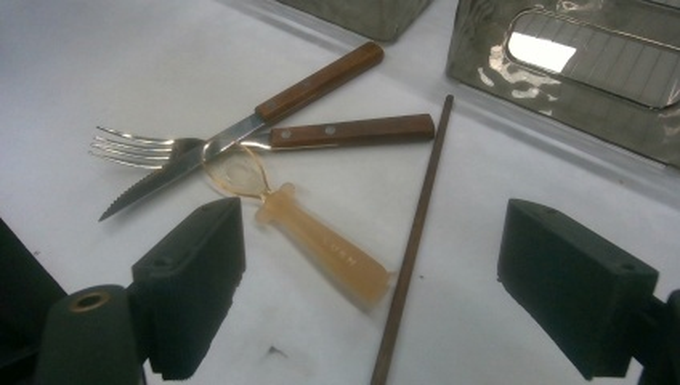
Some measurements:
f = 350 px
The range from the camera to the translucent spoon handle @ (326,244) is 16.7 cm.
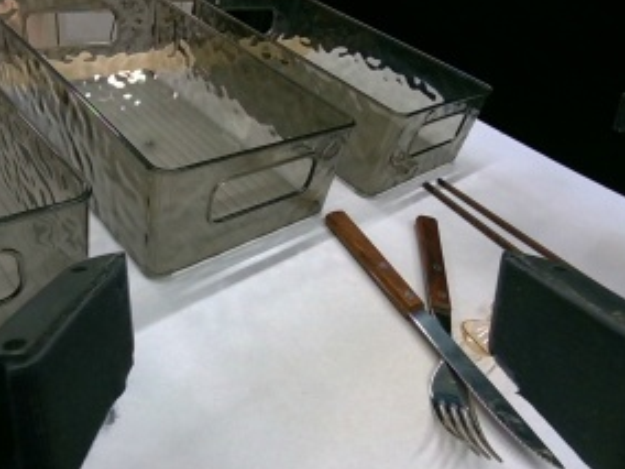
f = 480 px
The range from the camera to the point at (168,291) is 26.7 cm.
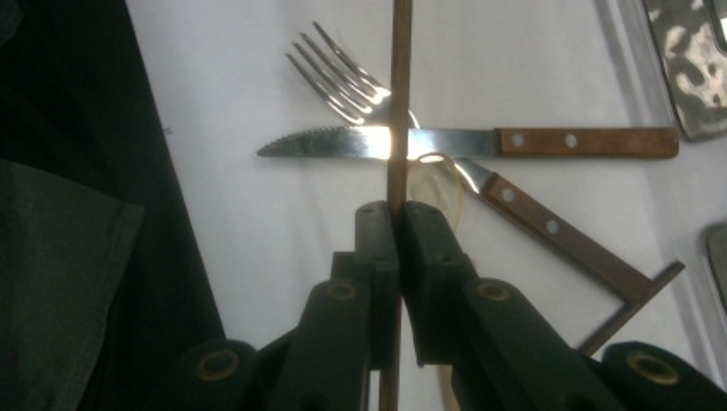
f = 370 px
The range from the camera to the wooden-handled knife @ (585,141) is 17.7 cm.
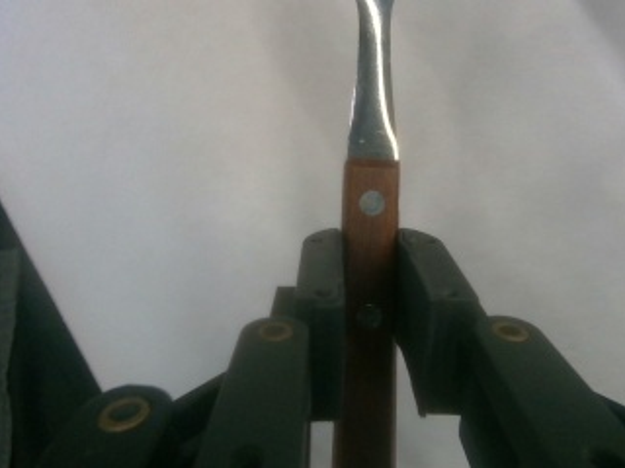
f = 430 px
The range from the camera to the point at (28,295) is 20.4 cm.
